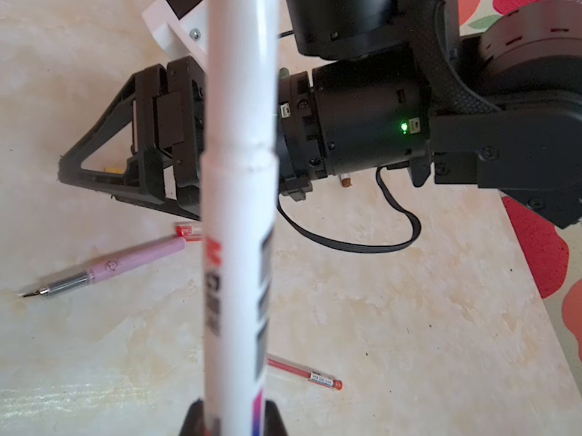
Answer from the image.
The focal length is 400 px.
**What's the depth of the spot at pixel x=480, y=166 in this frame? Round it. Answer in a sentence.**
The camera is 0.18 metres from the spot at pixel x=480, y=166.

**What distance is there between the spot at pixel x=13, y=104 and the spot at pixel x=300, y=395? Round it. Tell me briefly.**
Somewhere around 0.32 metres.

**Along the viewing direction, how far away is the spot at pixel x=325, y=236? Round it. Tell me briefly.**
Maybe 0.45 metres.

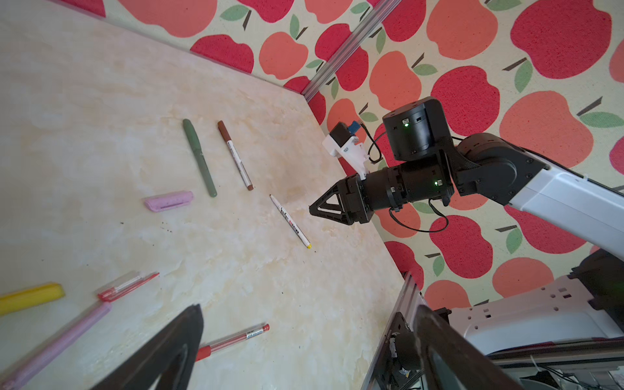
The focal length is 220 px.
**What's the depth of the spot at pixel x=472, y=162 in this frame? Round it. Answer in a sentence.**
The camera is 0.26 metres from the spot at pixel x=472, y=162.

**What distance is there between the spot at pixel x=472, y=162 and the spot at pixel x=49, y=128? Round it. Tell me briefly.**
Somewhere around 0.49 metres.

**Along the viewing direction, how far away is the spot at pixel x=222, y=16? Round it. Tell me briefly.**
Maybe 0.50 metres.

